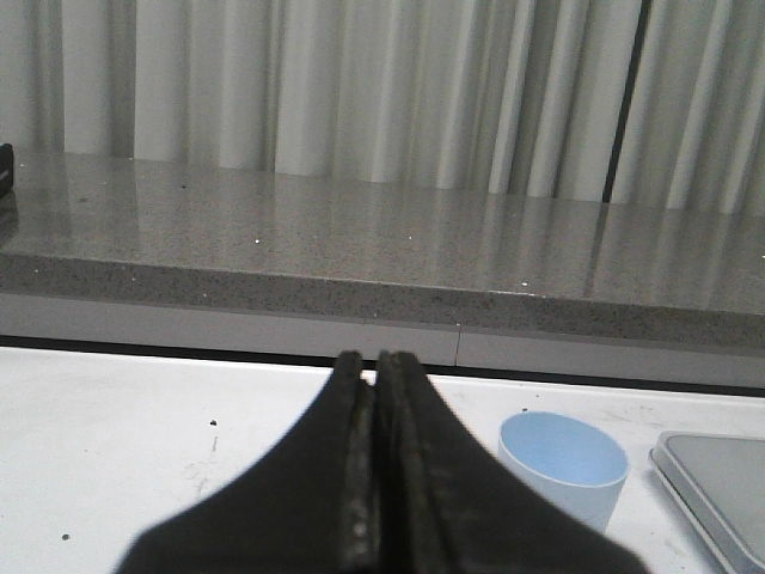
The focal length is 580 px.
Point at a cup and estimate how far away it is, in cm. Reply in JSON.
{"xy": [564, 457], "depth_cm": 39.2}
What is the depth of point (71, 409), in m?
0.489
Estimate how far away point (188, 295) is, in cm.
58.1
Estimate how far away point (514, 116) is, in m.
1.188
